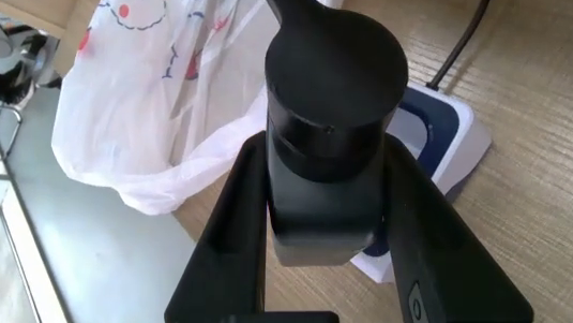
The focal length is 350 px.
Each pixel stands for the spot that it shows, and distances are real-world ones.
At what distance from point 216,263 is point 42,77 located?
2335 millimetres

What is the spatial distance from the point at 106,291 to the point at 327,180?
182.5 centimetres

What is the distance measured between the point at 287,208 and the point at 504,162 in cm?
17.1

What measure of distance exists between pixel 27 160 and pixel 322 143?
2911 mm

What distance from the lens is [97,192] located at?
181.3cm

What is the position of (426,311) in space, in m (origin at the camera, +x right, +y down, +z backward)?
(0.030, 0.032, -0.075)

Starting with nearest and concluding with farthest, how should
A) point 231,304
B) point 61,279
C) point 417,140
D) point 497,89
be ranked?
point 231,304
point 417,140
point 497,89
point 61,279

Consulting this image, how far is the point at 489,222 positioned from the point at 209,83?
280 mm

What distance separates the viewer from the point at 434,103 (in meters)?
0.170

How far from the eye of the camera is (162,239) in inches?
58.24

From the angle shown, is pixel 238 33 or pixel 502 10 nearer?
pixel 502 10

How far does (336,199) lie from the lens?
0.100 meters

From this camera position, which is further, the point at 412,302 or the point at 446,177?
the point at 446,177

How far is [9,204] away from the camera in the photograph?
237.3 cm

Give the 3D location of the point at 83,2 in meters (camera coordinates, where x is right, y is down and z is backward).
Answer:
(-0.350, -0.273, -0.604)

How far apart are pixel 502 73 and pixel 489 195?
0.077 meters

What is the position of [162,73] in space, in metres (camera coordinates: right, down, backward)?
(-0.129, -0.091, -0.364)

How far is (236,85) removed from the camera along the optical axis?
34.6cm

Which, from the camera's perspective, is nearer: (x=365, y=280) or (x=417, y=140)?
(x=417, y=140)

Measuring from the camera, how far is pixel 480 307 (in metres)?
0.067

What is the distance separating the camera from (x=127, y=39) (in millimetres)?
335

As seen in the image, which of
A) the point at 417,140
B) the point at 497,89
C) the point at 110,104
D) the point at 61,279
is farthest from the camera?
the point at 61,279

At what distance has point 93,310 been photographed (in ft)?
5.357
